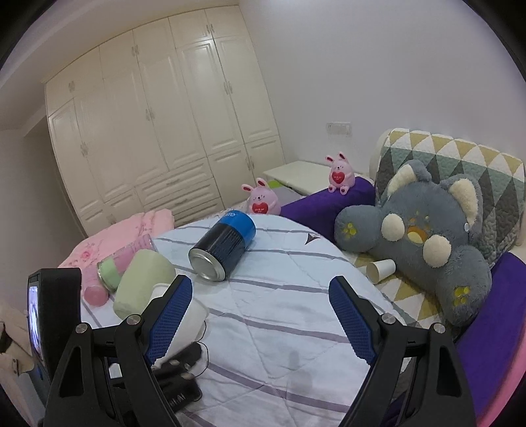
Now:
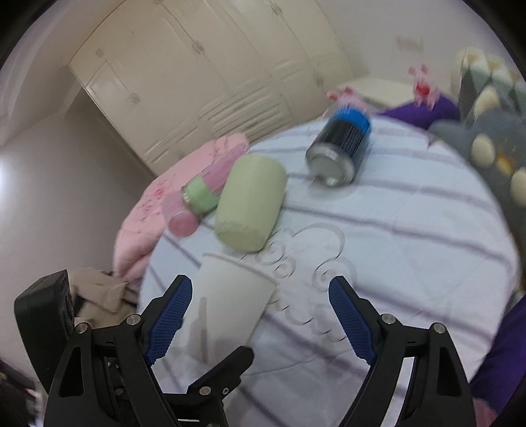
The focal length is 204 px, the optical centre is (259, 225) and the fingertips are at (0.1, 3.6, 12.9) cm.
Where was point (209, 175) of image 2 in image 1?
[119, 258]
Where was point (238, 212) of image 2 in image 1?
[128, 297]
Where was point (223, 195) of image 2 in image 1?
[121, 281]
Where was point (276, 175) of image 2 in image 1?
[164, 270]
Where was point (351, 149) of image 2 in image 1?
[224, 252]
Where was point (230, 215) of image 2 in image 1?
[123, 298]
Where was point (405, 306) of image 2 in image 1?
[247, 383]
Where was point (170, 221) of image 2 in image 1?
[85, 291]
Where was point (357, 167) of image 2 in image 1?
[233, 265]
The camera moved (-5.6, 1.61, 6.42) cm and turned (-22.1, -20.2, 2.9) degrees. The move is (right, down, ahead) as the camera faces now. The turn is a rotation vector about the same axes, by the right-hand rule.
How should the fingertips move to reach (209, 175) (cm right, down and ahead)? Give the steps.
Match in image 1: (119, 258)
Lens distortion: too large to triangulate
Estimated depth ≈ 31.6 cm
Right of the camera ≈ -8.1 cm
Down from the camera ≈ -8.2 cm
From the fingertips = (right, down, depth) - fingertips = (-8.1, -8.2, 31.6) - (0.1, 3.6, 12.9) = (-8.2, -11.8, 18.7) cm
Between the fingers? no
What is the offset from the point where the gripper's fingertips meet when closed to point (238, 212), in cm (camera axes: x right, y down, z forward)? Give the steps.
Match in image 1: (128, 297)
Lens distortion: too large to triangulate
Estimated depth ≈ 21.0 cm
Right of the camera = (x - centre x) * depth / focal length = (238 - 259) * 21.0 / 204 = -2.2 cm
Down from the camera = (y - centre y) * depth / focal length = (212 - 225) * 21.0 / 204 = -1.3 cm
From the fingertips = (right, down, depth) - fingertips = (-2.2, -1.3, 21.0) - (0.1, 3.6, 12.9) = (-2.3, -4.9, 8.1) cm
Between the fingers? no
